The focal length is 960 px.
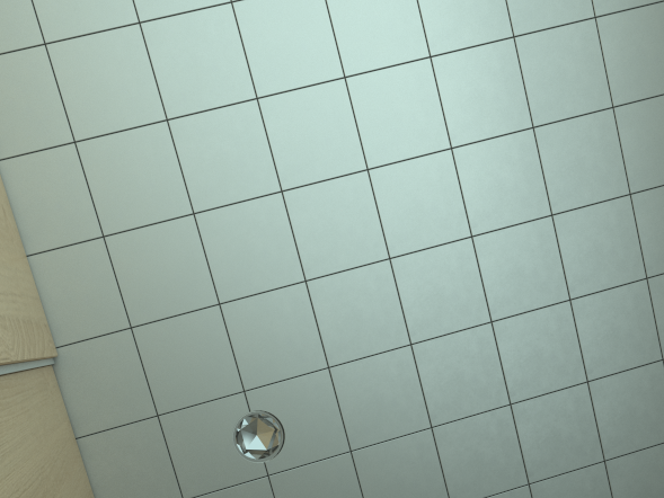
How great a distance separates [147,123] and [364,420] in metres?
1.29

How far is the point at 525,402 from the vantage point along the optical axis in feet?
12.0

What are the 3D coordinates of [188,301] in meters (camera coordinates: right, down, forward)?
(-0.51, 0.19, 3.46)

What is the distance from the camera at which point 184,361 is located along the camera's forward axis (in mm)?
3437

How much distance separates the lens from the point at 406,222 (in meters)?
3.63

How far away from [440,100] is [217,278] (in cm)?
103

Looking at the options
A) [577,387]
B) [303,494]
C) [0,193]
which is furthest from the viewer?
[577,387]

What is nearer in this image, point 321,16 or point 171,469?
point 171,469

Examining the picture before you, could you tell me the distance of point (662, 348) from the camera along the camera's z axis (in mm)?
3763

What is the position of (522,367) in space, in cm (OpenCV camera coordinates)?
(73, 45, 366)

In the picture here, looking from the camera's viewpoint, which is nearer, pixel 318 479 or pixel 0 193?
pixel 0 193

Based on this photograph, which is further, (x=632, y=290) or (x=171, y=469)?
(x=632, y=290)

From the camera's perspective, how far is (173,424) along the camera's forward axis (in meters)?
3.41

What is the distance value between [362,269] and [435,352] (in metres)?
0.41

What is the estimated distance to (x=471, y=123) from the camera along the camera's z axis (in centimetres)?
370

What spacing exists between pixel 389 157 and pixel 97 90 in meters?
1.03

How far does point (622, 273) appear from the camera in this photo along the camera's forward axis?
3761 mm

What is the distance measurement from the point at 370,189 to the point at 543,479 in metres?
1.28

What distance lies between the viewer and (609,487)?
12.1ft

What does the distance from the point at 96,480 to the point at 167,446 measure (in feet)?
0.92

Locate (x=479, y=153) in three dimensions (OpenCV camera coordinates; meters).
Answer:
(0.54, -0.33, 3.70)

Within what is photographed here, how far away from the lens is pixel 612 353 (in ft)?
12.2

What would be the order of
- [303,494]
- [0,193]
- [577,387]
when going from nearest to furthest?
[0,193] → [303,494] → [577,387]
